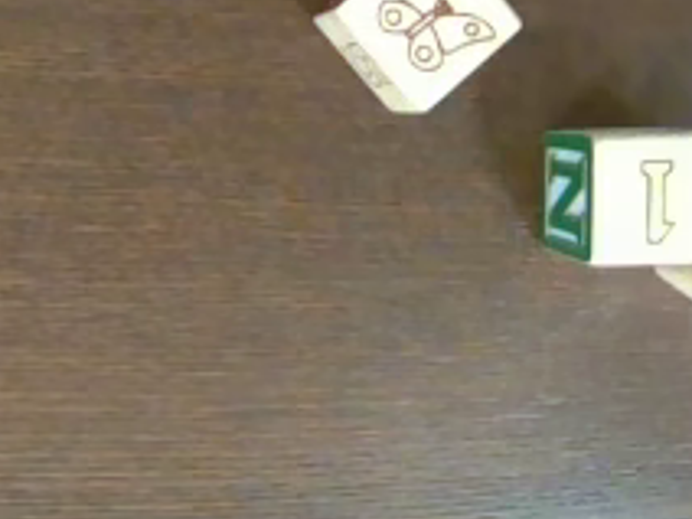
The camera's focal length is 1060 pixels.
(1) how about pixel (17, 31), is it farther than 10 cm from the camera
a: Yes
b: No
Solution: a: Yes
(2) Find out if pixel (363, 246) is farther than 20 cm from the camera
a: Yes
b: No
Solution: a: Yes
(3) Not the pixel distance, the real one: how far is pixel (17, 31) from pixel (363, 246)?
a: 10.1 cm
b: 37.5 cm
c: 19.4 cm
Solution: a: 10.1 cm
